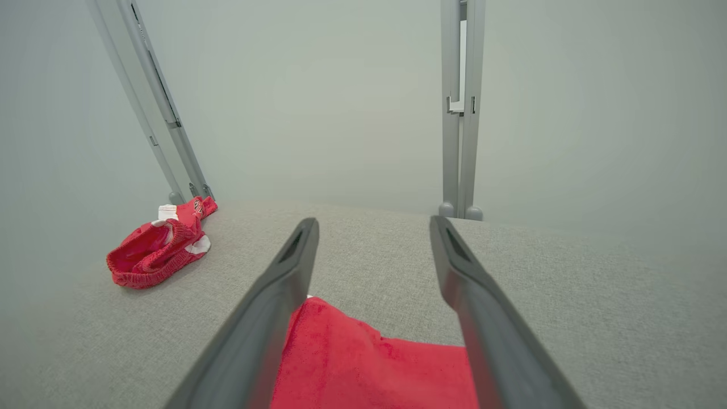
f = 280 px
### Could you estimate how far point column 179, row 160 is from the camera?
I'd estimate 111.3 centimetres.

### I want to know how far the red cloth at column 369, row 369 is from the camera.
The camera is 21.7 centimetres from the red cloth at column 369, row 369.

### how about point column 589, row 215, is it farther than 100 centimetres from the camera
no

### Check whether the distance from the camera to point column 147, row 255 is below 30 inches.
yes

